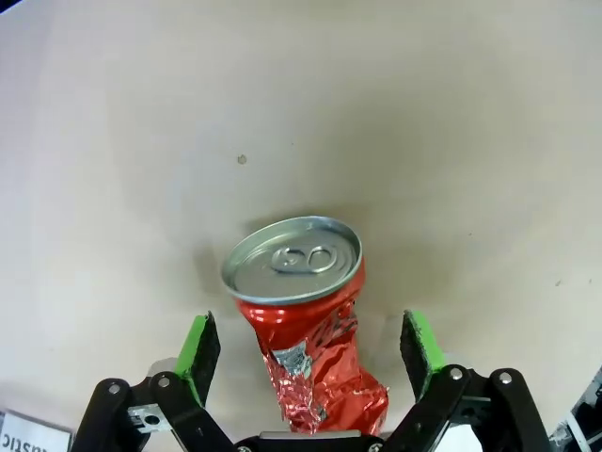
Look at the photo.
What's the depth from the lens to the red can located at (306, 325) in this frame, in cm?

12.2 cm

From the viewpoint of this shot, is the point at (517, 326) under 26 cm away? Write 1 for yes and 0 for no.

1

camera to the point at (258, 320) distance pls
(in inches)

4.8 in

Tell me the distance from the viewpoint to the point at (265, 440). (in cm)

7.6 cm

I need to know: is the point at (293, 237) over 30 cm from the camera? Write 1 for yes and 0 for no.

0

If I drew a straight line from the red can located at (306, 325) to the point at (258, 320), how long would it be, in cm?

1.8 cm

